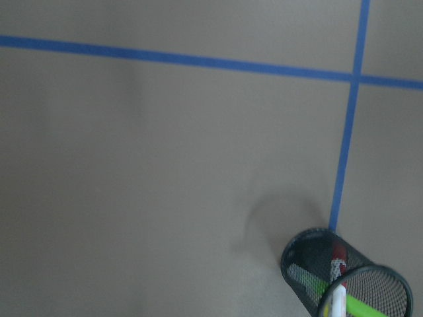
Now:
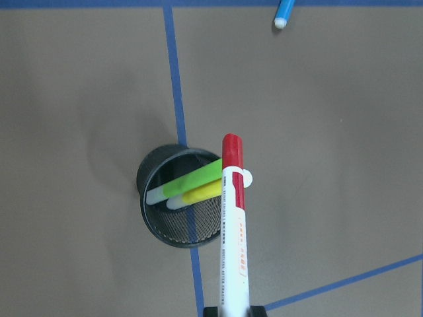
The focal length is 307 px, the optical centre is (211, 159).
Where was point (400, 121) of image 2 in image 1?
out of view
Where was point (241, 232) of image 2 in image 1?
out of view
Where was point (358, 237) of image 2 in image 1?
out of view
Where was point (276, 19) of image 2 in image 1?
out of view
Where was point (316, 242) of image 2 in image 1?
out of view
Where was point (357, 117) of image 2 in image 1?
out of view
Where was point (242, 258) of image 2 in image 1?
out of view
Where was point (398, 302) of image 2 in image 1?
out of view
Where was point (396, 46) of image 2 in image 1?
out of view
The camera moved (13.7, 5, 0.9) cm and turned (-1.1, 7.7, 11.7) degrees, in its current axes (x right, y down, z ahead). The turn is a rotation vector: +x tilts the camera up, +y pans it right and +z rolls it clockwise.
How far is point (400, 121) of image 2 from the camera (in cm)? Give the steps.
In image 1: out of view, so can't triangulate
Depth ≈ 46.1 cm
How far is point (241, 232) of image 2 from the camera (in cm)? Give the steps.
In image 1: out of view, so can't triangulate
Depth ≈ 16.7 cm
